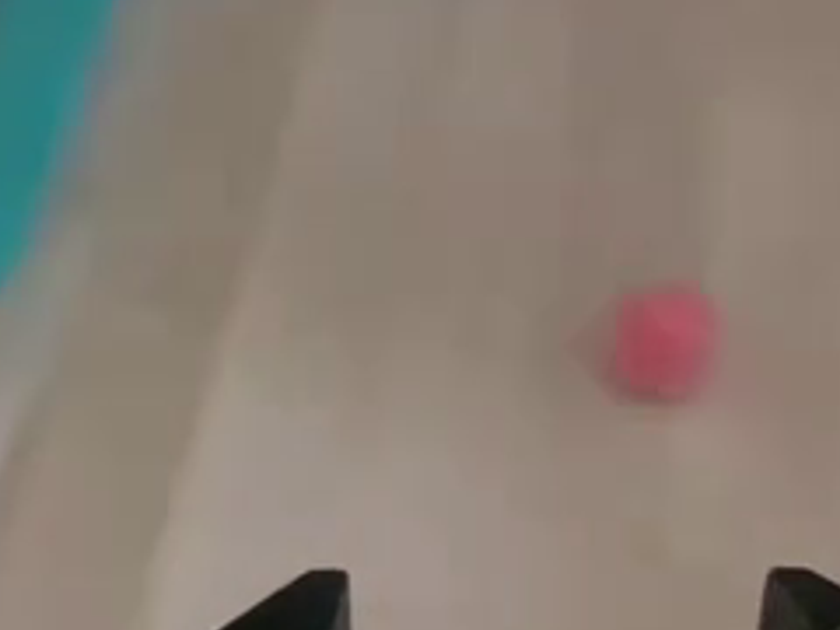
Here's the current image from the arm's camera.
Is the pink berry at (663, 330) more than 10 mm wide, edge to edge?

yes

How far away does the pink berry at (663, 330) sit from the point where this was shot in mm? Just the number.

323

